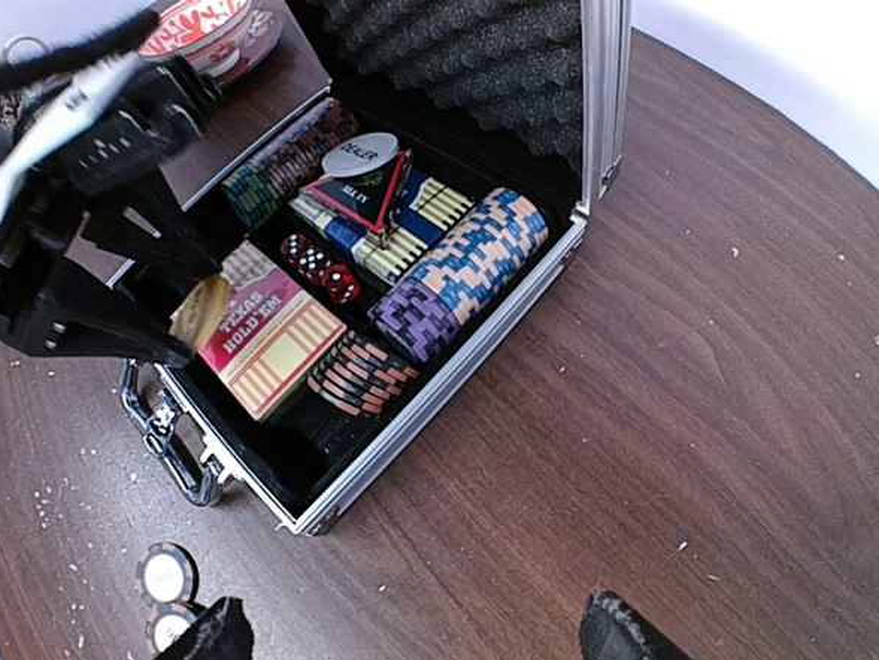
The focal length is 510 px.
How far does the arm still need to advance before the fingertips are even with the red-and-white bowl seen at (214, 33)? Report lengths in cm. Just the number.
34.8
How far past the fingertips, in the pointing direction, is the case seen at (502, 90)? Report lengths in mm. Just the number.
188
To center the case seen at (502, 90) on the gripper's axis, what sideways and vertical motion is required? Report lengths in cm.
4.2 to the right, then 11.6 up
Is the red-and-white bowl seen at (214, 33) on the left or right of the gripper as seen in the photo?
left
